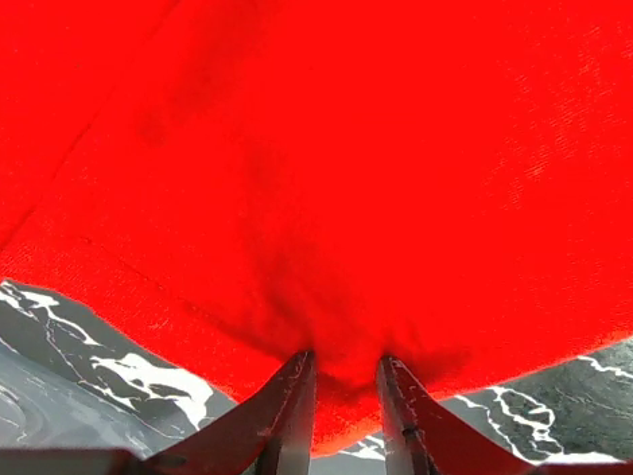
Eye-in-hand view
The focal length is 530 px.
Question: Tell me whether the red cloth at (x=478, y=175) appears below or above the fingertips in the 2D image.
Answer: Above

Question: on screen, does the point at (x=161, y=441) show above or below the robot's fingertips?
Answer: Below

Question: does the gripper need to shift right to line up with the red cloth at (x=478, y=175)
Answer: Yes

